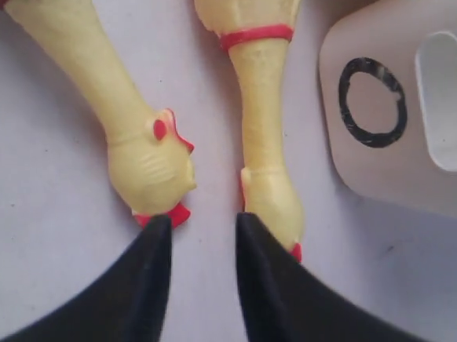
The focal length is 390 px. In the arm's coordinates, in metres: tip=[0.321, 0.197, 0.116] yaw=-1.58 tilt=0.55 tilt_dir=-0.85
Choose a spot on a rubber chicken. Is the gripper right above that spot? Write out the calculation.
Rubber chicken: pixel (47, 0)
Spot straight below the gripper: (120, 194)
Offset right in the picture ~ -0.040 m
Offset up in the picture ~ 0.095 m
Picture right, in the arm's axes = (cos(yaw), sin(yaw)) = (cos(-1.58), sin(-1.58)) = (-0.009, -1.000)
Picture up, in the arm's axes = (-sin(yaw), cos(yaw)) = (1.000, -0.009)
Move = offset right * picture right + offset up * picture up = -0.040 * (-0.009, -1.000) + 0.095 * (1.000, -0.009) = (0.095, 0.039) m
Target = tip + move = (0.321, 0.197) + (0.095, 0.039) = (0.416, 0.236) m
Distance to move = sqrt(0.095**2 + 0.039**2) = 0.103 m
Lined up (within 0.02 m)? 0.103 >= 0.02, so no
